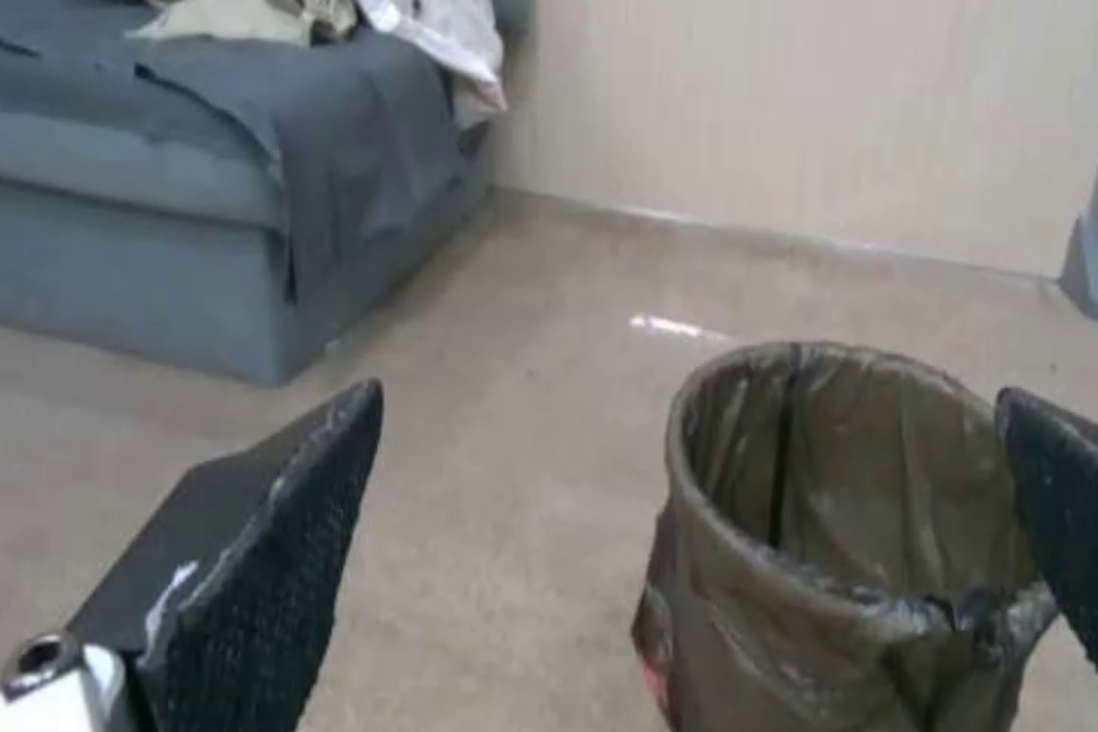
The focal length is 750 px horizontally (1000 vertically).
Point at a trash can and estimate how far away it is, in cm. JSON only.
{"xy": [833, 616], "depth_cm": 35.5}
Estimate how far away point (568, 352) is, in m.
1.106
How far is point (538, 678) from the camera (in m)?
0.659
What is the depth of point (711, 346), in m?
1.154
